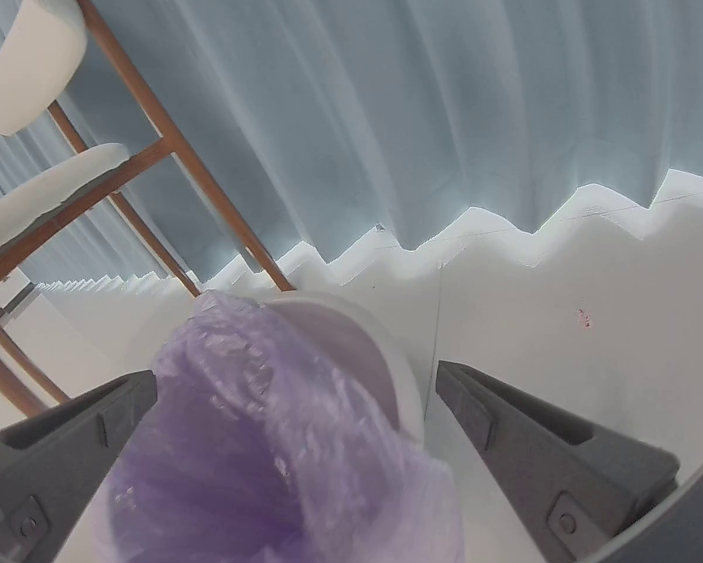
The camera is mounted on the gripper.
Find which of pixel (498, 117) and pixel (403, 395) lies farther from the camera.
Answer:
Pixel (498, 117) is more distant.
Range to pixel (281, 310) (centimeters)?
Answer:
About 23.1 cm.
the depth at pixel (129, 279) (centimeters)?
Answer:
Close to 106.0 cm.
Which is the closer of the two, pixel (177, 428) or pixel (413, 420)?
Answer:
Pixel (413, 420) is the nearer one.
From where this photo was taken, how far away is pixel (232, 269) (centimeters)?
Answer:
It's 82.8 cm away.
